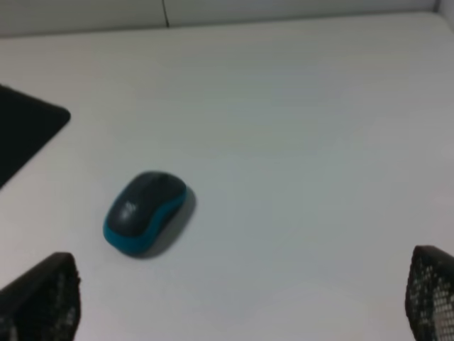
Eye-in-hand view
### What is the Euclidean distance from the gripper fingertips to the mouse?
0.29 meters

